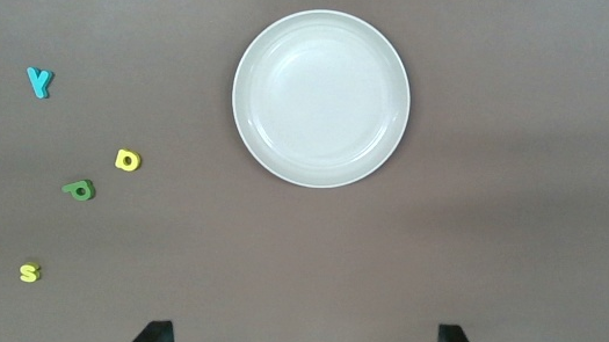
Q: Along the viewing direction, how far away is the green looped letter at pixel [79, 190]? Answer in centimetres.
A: 54.9 cm from the camera.
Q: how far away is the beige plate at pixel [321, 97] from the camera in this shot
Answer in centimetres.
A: It's about 51.8 cm away.
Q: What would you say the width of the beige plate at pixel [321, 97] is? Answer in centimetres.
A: It's about 19.8 cm across.
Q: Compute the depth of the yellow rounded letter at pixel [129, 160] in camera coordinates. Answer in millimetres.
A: That's 543 mm.
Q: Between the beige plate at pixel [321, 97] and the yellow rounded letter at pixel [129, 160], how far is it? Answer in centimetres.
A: Around 24.7 cm.
